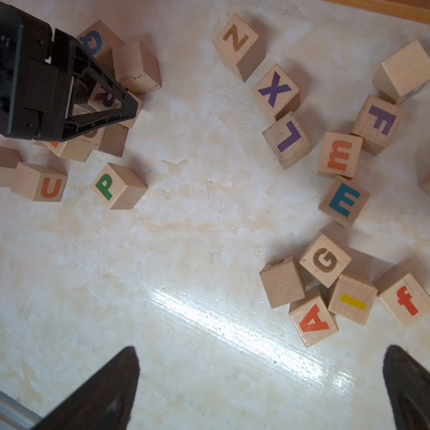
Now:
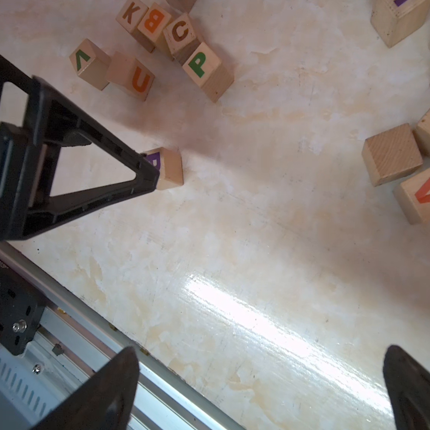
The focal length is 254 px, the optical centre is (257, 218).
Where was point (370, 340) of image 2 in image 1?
[278, 427]
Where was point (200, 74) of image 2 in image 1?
[108, 197]
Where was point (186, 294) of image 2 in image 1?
hidden
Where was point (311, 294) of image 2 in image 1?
[230, 391]
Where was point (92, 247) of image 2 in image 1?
[22, 349]
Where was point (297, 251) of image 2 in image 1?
[215, 353]
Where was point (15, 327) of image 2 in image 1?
out of view
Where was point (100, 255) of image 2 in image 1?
[32, 358]
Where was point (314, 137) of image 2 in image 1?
[224, 249]
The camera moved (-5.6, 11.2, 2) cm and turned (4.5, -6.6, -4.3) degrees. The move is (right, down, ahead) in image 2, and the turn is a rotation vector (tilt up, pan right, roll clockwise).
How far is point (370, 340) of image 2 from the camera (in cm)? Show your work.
Match in image 1: (278, 427)
Lens distortion: small, but non-square pixels can throw off triangulation
Estimated depth ≈ 19.7 cm
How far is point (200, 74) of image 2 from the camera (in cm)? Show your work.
Match in image 1: (108, 197)
Lens distortion: small, but non-square pixels can throw off triangulation
Estimated depth ≈ 22.9 cm
